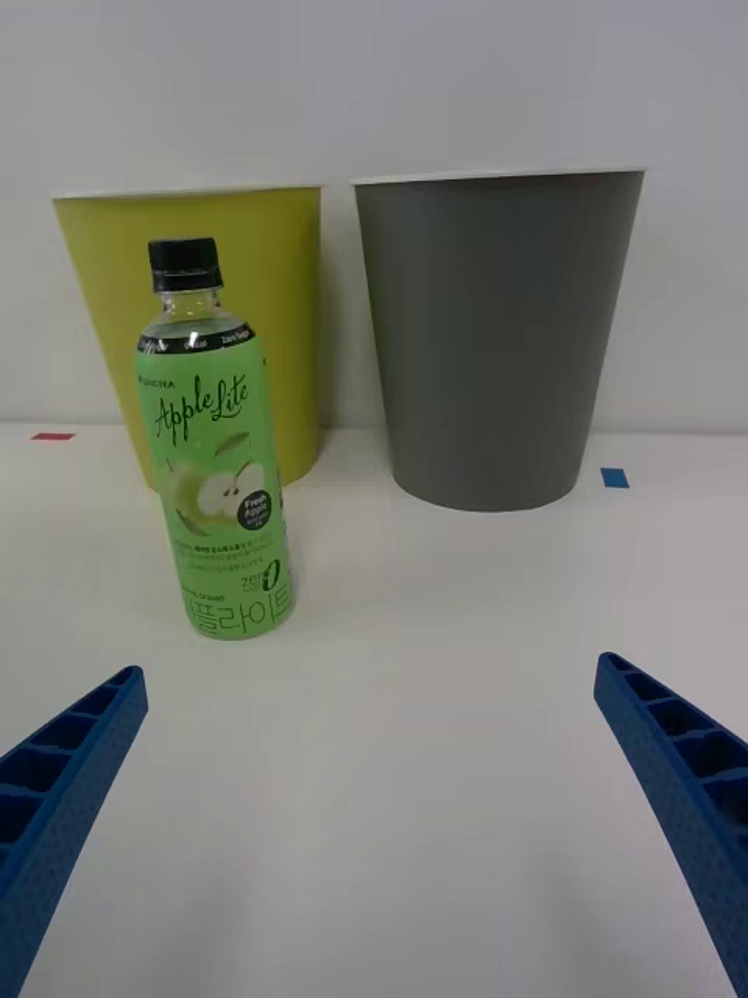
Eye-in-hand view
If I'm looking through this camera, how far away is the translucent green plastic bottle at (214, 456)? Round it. Its depth is about 29 cm.
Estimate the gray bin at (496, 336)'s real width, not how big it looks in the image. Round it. I'd say 17 cm.
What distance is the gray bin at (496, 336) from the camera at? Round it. Its depth is about 40 cm.
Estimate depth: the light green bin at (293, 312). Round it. Around 46 cm.
